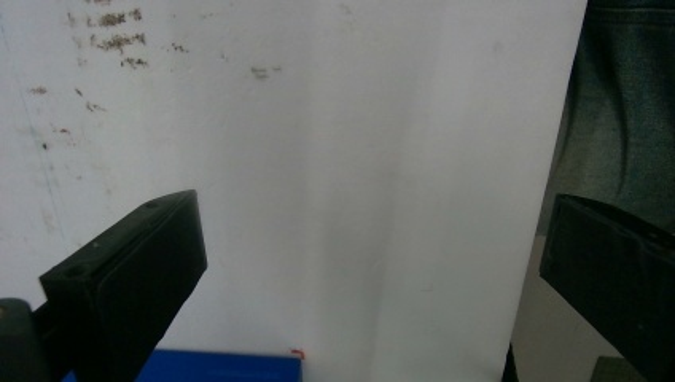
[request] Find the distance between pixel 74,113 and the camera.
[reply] 19.4 centimeters
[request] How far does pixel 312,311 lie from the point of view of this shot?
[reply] 23.1 centimeters
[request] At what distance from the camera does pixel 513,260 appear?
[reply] 21.3 centimeters
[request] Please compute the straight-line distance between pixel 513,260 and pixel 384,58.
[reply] 14.4 centimeters
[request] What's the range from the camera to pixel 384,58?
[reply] 17.8 centimeters
